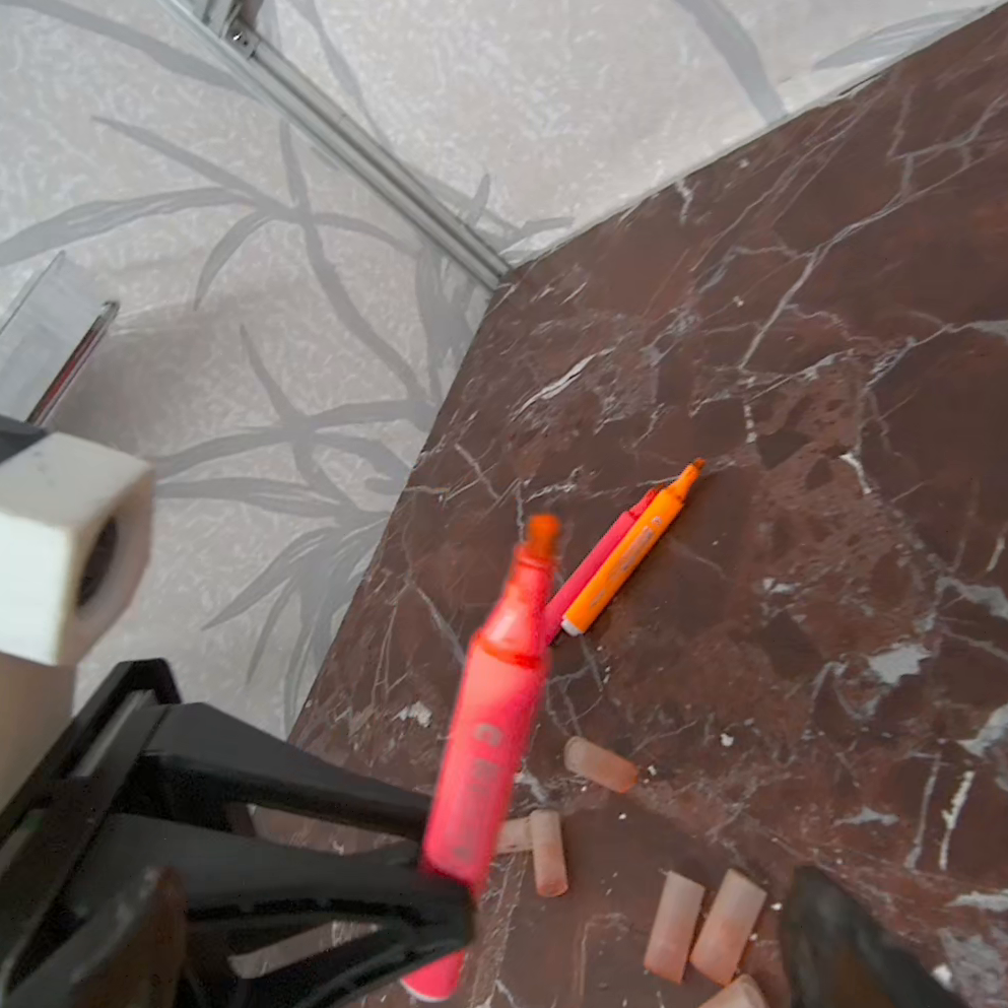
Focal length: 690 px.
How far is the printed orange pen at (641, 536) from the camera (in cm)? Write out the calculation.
Real span: about 12.4 cm
Opposite edges: (567, 633), (701, 460)
Span in the image = sqrt((701 - 567)^2 + (633 - 460)^2) = 219 px
Distance from the camera = focal length * real span / span in the image = 690 * 12.4 / 219 = 39.1 cm
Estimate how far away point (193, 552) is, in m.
0.71
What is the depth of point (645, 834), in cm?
32.2
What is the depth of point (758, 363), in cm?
41.0
